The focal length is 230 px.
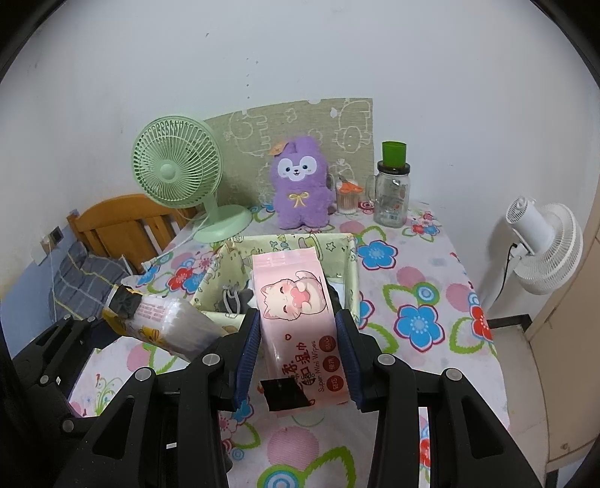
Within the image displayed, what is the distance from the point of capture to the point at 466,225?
0.585 metres

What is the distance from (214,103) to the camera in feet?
1.599

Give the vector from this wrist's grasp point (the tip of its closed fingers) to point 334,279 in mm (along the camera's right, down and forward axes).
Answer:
(57, 0, 242)

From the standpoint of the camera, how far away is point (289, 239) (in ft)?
1.125

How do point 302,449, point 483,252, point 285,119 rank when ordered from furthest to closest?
point 483,252 → point 285,119 → point 302,449

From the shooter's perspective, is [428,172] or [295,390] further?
[428,172]

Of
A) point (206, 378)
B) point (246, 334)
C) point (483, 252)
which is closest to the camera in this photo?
point (206, 378)

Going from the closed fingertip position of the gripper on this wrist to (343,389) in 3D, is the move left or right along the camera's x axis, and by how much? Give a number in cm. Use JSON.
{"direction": "right", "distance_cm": 2.1}

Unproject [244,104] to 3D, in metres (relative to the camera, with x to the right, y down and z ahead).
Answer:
(-0.139, -0.391, 0.489)

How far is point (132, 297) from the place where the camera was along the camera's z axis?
103mm

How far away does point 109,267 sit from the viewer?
31.67 inches

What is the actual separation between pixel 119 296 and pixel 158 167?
0.381 metres

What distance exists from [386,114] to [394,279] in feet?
1.302

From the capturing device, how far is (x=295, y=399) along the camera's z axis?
3.84 inches

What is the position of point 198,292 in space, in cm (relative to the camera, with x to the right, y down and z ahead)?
(-12.5, 4.4, 27.0)

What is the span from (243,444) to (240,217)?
0.512 meters

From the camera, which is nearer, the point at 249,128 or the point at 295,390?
the point at 295,390

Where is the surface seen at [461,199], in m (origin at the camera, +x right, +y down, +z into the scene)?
(0.480, -0.170, 0.539)

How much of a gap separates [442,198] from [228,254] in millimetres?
585

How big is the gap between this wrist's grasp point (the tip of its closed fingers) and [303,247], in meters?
0.220

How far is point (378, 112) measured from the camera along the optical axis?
45.5 centimetres

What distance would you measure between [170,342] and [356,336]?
82 mm

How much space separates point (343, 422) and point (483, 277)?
0.835 metres

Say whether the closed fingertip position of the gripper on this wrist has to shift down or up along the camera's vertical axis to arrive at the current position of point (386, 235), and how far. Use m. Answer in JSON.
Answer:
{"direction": "up", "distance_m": 0.084}

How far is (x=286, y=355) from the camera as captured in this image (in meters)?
0.107

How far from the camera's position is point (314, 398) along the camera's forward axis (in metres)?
0.098

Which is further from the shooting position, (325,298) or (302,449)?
(302,449)
